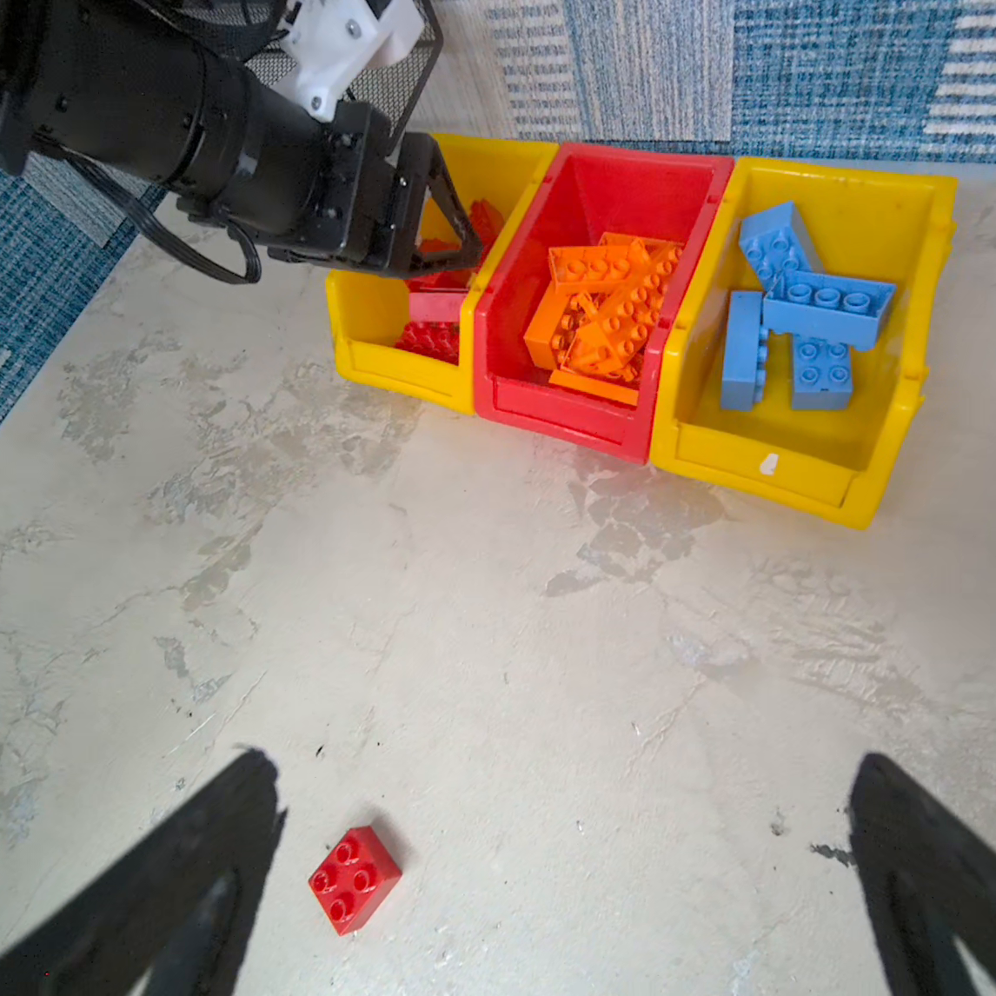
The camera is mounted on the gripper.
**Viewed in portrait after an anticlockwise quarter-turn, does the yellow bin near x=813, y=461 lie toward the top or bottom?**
top

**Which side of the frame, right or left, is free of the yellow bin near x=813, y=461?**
left

